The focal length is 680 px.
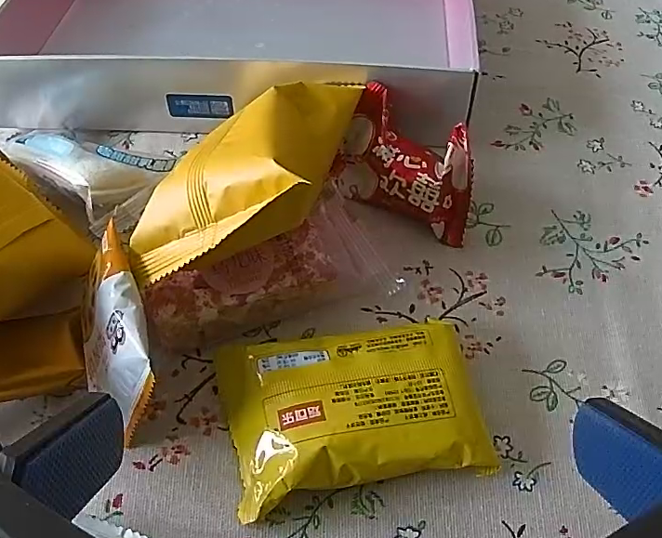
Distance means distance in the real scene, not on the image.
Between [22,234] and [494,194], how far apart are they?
20.0 centimetres

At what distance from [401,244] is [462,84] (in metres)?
0.076

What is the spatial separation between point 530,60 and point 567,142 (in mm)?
68

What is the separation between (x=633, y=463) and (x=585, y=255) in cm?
19.3

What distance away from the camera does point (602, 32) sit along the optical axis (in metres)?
0.388

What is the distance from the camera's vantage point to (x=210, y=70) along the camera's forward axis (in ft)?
0.967

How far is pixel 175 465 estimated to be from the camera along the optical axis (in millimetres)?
228

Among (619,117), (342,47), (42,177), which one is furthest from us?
(342,47)

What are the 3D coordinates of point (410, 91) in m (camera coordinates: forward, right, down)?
(0.295, 0.035, -0.078)

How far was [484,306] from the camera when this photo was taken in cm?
26.9

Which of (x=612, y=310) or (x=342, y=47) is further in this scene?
(x=342, y=47)

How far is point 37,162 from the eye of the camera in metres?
0.289

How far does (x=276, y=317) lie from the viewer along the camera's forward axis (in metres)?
0.260

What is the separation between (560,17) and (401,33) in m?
0.107

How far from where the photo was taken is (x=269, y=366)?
0.230m

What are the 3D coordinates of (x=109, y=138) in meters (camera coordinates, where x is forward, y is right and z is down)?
(0.333, -0.112, -0.065)

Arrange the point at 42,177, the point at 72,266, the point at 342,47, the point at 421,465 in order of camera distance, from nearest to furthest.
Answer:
the point at 421,465 < the point at 72,266 < the point at 42,177 < the point at 342,47

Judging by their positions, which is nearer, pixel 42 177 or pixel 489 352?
pixel 489 352

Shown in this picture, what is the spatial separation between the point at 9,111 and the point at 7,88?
1.6cm

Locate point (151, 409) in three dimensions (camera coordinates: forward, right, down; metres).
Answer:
(0.241, -0.065, 0.051)

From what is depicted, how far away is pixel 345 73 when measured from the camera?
0.954 ft

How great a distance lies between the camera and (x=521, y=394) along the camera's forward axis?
0.802 feet
